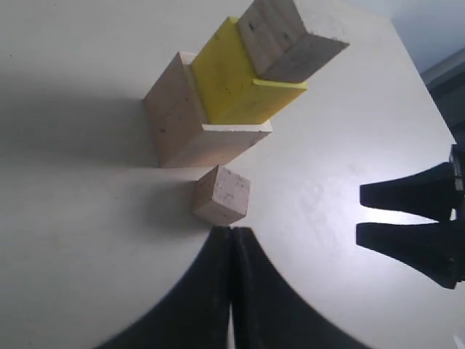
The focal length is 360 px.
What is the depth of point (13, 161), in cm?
26.9
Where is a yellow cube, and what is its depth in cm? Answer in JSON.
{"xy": [236, 98], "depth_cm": 26.5}
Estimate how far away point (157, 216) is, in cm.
31.8
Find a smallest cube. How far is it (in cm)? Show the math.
Pixel: (220, 203)
Endpoints: (209, 222), (234, 173)
Apparent size = √((234 − 209)² + (222 − 173)²) = 55 px
Physical size ≈ 5.2 cm
Distance = focal length × physical size / apparent size = 360 × 5.2 / 55 = 34.0 cm
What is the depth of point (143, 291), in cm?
28.4
